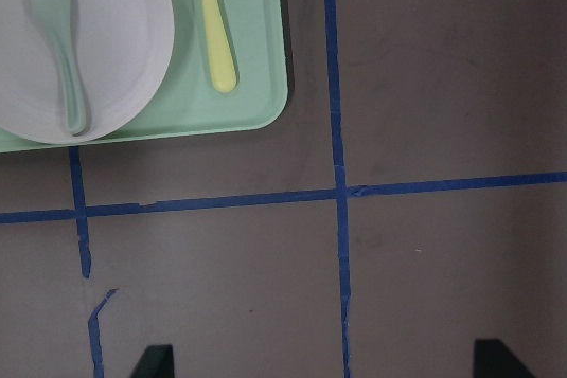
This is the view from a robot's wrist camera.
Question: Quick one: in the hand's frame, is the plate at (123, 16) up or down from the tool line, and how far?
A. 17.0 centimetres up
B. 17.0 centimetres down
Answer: A

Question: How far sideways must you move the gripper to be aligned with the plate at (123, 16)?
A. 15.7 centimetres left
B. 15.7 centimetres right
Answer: A

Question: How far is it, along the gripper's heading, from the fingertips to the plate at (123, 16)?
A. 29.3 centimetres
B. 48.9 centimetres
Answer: A

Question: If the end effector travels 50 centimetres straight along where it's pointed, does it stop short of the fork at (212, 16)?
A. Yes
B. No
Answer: B

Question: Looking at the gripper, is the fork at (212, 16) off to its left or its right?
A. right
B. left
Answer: B

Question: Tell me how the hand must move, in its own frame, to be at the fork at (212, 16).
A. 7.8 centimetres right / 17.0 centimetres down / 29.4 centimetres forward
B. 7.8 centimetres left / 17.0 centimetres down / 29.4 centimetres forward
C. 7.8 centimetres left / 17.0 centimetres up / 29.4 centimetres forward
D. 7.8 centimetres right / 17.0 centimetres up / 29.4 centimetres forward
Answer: C

